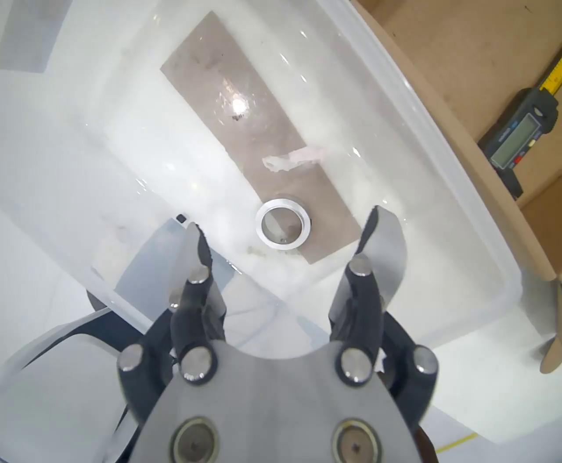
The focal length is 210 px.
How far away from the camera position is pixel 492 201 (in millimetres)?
114

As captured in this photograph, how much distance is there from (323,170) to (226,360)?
153 mm

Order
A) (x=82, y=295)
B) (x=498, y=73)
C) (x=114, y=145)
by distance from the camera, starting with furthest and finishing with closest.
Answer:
(x=82, y=295) > (x=114, y=145) > (x=498, y=73)

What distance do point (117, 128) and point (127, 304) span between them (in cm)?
15.4

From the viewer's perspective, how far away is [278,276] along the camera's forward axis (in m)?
0.23

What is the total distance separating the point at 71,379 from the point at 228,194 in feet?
1.29

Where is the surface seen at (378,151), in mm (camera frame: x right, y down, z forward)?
(78, -57, 165)

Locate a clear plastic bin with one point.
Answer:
(440,144)

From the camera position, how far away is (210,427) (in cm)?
4.6

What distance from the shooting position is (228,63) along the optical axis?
0.15 meters

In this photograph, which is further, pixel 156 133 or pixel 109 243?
pixel 156 133

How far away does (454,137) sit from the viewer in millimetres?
97

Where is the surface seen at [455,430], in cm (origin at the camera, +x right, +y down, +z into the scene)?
(29.9, 35.7, 31.6)

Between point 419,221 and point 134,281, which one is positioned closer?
point 134,281

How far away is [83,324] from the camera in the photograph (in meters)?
0.44

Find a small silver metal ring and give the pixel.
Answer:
(284,223)

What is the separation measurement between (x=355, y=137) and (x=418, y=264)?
137mm

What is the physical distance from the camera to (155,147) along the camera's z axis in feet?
0.61

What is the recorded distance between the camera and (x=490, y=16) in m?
0.12
